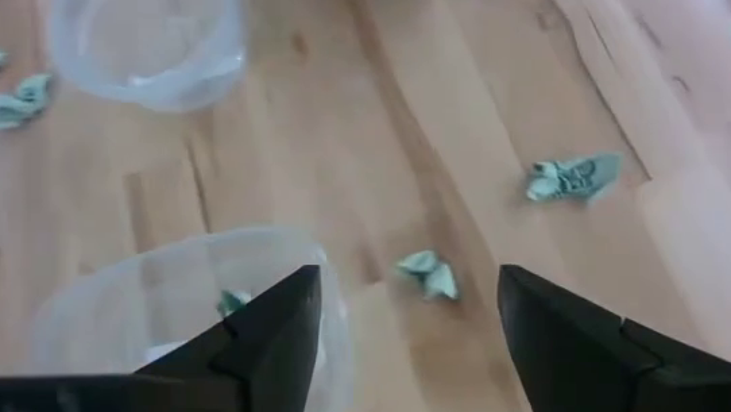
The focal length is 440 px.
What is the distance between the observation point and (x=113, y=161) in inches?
10.89

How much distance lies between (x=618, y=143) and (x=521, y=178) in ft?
0.174

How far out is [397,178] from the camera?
24.0 centimetres

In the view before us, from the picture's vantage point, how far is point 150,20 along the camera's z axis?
284 millimetres

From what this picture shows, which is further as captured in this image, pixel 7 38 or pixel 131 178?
pixel 7 38

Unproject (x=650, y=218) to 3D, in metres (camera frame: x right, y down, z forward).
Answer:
(0.141, 0.006, 0.211)

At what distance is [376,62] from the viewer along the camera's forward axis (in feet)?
0.856

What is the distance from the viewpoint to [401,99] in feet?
0.827

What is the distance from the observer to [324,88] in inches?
10.35

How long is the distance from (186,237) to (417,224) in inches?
5.20

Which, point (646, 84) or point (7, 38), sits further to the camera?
point (7, 38)

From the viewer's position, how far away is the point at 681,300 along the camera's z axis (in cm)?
19.9

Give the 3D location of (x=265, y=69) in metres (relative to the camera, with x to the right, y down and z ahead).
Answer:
(-0.062, -0.084, 0.274)

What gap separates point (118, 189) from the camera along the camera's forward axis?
27.1 centimetres

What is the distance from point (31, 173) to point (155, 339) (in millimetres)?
144

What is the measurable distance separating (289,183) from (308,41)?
9.2 cm

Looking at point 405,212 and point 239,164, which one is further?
point 239,164

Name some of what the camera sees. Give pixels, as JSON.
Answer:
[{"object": "Stevia packet", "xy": [234, 301]}]
